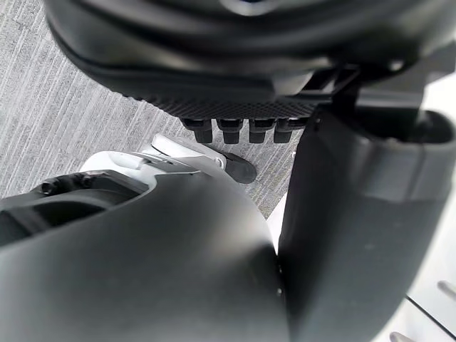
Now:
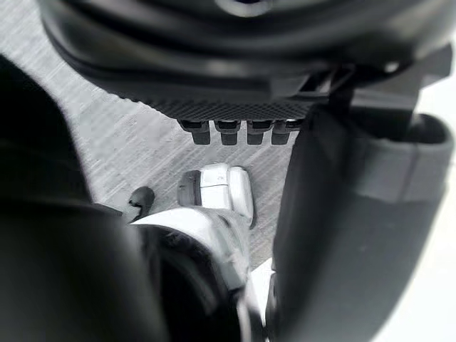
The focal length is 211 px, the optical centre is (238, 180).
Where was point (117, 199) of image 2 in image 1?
hidden
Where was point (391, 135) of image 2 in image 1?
on the gripper
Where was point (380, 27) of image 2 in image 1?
on the gripper
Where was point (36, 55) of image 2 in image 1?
out of view
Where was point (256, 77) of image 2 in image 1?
on the gripper
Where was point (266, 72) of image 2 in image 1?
on the gripper
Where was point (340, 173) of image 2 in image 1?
on the gripper
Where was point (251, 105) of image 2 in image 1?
on the gripper
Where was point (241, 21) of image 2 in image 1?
on the gripper
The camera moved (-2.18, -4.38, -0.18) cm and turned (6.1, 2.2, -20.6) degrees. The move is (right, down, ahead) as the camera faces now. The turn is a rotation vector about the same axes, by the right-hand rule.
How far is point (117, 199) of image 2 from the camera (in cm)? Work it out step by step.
Same point in image 1: hidden, so can't triangulate
Estimated depth ≈ 63.5 cm
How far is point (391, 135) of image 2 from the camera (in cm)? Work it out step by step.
Same point in image 1: it moves with the camera, so can't triangulate
Estimated depth ≈ 4.7 cm
